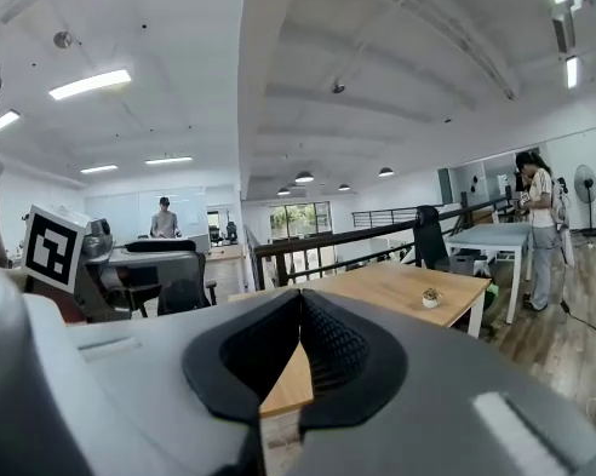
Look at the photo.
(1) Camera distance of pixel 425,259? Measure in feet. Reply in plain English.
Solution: 4.3ft or so.
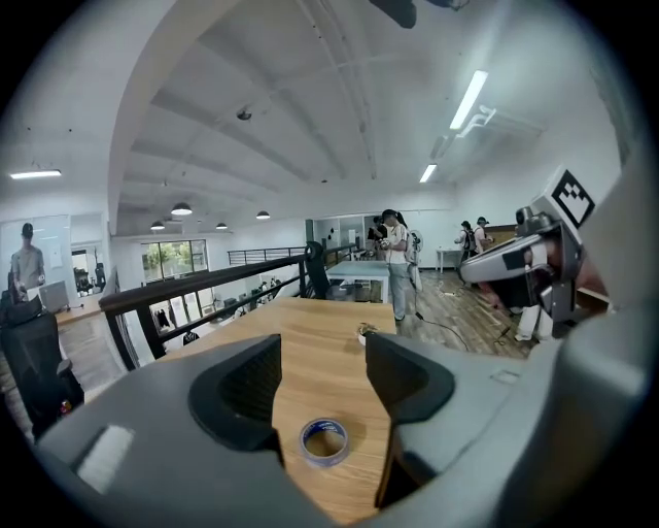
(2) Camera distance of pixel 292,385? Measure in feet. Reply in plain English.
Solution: 1.2ft or so.
